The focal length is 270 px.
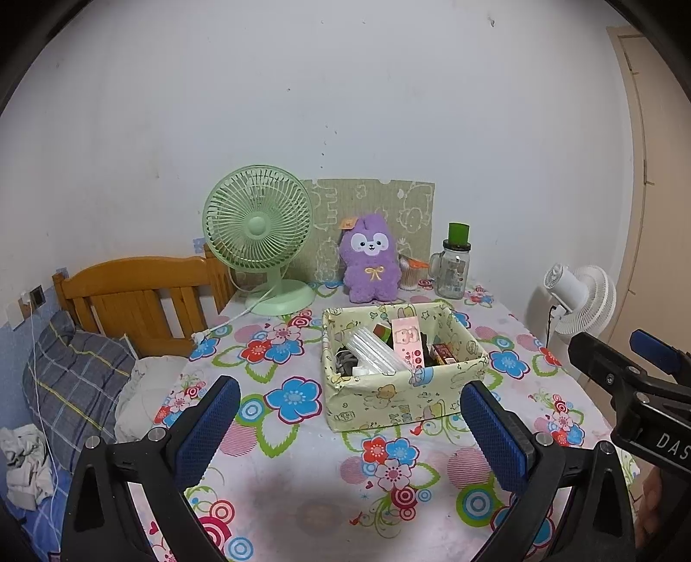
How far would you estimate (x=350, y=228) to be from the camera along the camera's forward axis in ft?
2.107

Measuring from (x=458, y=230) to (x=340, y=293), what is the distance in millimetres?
333

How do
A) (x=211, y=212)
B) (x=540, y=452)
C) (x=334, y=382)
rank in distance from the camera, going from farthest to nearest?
1. (x=211, y=212)
2. (x=334, y=382)
3. (x=540, y=452)

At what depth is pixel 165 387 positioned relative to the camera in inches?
18.01

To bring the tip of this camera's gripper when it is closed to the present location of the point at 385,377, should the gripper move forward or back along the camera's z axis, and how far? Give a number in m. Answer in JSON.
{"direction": "forward", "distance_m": 0.135}

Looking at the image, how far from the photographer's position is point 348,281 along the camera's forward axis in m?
0.630

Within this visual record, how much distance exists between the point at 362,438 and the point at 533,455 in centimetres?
27.7

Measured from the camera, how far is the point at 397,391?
0.892 ft

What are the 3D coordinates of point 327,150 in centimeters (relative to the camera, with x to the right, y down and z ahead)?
(-5.3, -38.8, 59.7)

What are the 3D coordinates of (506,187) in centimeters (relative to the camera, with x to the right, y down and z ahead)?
(48.2, -35.1, 65.2)

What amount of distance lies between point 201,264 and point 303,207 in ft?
1.253

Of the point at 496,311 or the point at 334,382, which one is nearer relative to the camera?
the point at 334,382

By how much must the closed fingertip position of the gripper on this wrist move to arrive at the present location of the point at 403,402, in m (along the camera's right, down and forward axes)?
(0.064, 0.080, 0.156)

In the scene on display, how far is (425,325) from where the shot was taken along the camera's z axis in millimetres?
422

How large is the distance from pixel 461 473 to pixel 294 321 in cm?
43.2

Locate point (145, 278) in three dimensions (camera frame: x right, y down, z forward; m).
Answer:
(-0.644, -0.078, 0.663)

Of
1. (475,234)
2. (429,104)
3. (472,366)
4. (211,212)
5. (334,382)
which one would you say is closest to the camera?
(334,382)

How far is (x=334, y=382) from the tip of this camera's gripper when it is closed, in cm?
13.7

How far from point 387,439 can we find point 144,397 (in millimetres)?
501

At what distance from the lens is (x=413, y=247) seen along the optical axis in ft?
2.386

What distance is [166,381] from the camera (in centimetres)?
47.4

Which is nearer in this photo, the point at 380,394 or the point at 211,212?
the point at 380,394

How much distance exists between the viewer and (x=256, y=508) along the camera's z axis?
0.207 m

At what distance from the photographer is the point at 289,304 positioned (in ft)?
1.960

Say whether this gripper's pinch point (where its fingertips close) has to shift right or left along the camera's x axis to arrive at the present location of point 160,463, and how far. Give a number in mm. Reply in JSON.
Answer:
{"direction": "left", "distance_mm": 53}

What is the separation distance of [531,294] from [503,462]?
3.236ft

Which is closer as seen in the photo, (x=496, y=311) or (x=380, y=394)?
(x=380, y=394)
